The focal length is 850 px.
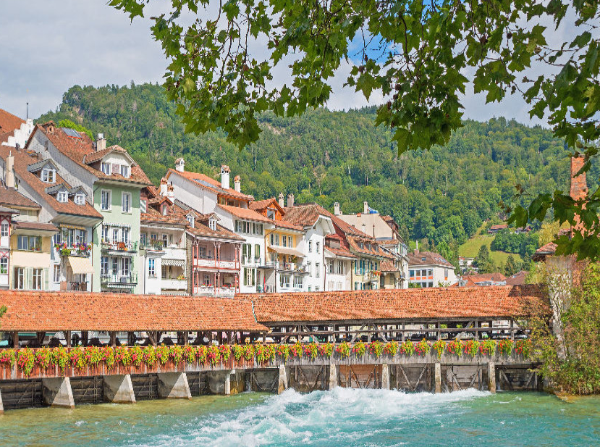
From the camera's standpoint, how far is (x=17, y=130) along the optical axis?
65.9m

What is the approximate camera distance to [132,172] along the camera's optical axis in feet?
179

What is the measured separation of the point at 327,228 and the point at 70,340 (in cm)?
3821

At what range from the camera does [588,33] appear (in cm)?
499

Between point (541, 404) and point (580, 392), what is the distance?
408 cm

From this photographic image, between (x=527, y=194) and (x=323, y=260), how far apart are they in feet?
216

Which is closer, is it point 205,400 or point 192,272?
point 205,400

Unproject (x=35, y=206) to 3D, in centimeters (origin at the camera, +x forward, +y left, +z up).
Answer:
(4603, 1457, 95)

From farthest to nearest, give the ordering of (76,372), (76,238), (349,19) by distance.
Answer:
(76,238), (76,372), (349,19)

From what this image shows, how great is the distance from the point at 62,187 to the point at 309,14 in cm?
4325

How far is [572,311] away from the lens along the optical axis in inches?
1444

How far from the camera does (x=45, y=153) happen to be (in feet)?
175

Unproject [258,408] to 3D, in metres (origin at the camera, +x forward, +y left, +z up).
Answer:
(33.07, 1.61, -7.18)

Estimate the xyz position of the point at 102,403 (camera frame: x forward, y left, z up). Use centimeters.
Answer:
(3409, 800, -730)

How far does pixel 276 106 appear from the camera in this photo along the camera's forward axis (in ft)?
23.9

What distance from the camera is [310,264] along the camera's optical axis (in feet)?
230

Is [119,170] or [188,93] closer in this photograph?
[188,93]

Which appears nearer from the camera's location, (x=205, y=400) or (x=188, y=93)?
(x=188, y=93)

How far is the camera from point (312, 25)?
7.23 metres

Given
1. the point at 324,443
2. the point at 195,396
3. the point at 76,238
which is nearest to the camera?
the point at 324,443

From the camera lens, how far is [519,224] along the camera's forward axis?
5.78 metres

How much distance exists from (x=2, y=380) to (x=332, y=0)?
2756 centimetres

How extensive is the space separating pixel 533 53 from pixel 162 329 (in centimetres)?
3230
